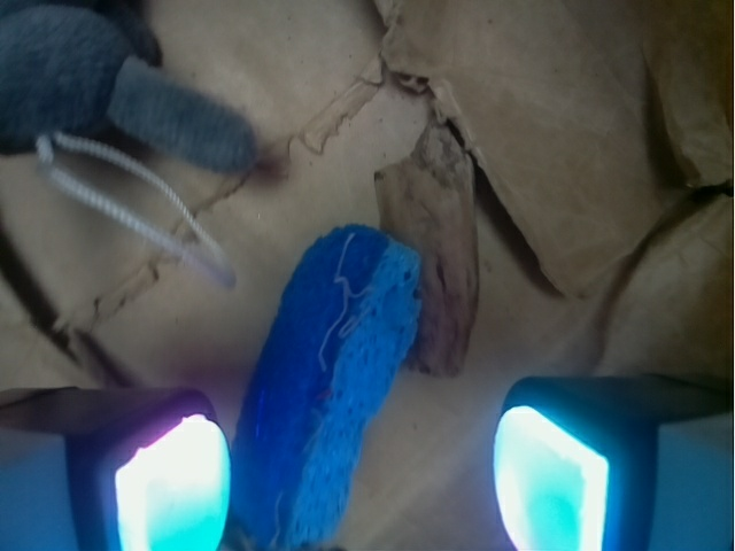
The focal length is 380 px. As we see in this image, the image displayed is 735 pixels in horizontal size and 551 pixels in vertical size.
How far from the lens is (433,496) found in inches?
4.42

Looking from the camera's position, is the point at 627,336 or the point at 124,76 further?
the point at 627,336

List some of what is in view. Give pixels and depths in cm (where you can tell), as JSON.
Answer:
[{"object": "grey plush toy", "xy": [80, 75], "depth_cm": 5.8}, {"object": "blue sponge", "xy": [333, 369], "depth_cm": 7.5}, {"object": "white cord", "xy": [137, 202]}]

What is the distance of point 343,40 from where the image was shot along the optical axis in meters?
0.090

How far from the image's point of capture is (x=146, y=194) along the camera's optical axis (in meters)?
0.089

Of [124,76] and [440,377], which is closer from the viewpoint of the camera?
[124,76]

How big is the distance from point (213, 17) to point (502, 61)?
0.239ft

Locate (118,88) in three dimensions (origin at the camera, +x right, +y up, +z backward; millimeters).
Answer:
(-40, 34, -63)

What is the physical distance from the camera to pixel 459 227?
9.2 centimetres

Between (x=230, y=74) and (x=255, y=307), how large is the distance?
57 mm

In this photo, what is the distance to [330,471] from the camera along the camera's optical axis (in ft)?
0.259

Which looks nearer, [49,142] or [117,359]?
[49,142]

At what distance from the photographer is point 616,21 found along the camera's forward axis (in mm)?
94

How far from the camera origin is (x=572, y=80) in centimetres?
9.9

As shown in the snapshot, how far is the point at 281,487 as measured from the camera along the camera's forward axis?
0.076m

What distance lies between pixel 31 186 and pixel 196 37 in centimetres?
5.3

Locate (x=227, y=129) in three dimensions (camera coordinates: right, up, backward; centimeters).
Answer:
(-2.2, 2.8, -6.8)

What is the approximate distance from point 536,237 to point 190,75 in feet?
0.315
